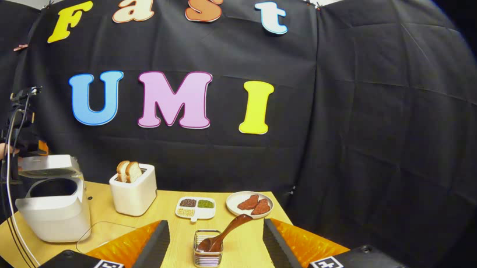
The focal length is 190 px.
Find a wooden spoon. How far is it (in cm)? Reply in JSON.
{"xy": [225, 232], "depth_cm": 40.9}
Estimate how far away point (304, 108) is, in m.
0.933
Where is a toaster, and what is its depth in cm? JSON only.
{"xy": [133, 190], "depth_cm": 58.9}
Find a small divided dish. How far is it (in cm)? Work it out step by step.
Pixel: (195, 207)
Edges: (175, 209), (216, 209)
Size in pixels = 216 - 175 = 41 px
Real size ≈ 15.9 cm
Distance = focal length × real size / size in pixels = 190 × 15.9 / 41 = 73.7 cm
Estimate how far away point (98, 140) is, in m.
0.849
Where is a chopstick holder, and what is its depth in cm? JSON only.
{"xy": [208, 257], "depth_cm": 38.6}
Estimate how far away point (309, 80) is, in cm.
90.0
